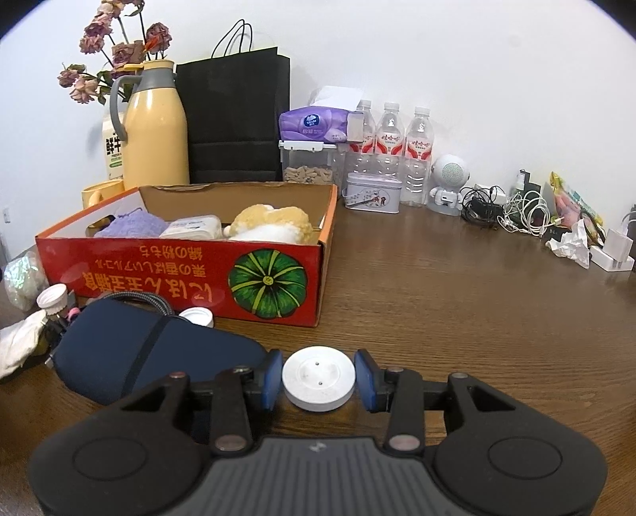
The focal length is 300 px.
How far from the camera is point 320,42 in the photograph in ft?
1.62

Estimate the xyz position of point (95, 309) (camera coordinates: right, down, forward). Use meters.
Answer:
(-0.150, 0.016, 0.157)

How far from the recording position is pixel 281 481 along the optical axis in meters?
0.04

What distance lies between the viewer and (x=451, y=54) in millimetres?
458

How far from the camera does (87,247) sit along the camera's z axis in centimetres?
20.9

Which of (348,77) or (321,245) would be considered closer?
(321,245)

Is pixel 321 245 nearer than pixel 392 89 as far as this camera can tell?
Yes

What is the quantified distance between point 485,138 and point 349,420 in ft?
2.23

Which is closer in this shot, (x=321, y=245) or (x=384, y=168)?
(x=321, y=245)

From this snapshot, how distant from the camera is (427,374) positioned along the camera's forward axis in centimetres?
19.1

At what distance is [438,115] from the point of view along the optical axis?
540 millimetres

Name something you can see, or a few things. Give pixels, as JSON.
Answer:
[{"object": "white round disc", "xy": [318, 377]}]

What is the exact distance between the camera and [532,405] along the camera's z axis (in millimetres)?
158

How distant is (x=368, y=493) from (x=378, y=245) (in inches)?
14.50

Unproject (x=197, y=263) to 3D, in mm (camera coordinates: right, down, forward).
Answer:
(-90, -17, 208)

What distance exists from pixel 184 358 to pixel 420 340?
0.17 m

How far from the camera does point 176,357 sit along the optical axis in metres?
0.14

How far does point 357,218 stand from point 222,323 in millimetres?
340
